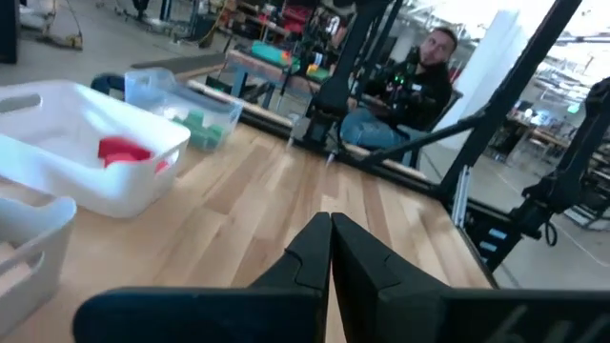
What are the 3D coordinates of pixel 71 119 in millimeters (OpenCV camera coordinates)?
(-341, -80, 441)

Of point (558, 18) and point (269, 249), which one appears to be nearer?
point (269, 249)

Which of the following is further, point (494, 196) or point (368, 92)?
point (494, 196)

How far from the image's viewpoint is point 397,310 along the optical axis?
0.175 ft

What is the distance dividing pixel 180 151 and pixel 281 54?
1.790m

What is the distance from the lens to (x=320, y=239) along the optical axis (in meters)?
0.082

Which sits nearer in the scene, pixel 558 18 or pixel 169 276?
pixel 169 276

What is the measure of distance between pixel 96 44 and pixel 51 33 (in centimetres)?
42.5

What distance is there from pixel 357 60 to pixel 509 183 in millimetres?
4382

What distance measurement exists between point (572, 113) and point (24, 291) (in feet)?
18.249

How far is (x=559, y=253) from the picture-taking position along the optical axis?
3.166 metres

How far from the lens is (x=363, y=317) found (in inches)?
2.81

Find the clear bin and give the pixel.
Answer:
[153,87]

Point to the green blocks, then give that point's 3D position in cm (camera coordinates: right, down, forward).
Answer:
(197, 125), at (-19.6, -8.9, 55.2)

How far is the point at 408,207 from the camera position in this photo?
69.2 cm

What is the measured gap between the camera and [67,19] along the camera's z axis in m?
3.948

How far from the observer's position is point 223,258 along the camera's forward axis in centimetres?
36.3

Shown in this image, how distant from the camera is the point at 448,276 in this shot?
503 millimetres

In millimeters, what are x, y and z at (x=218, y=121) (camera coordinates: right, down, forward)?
(-157, -94, 547)
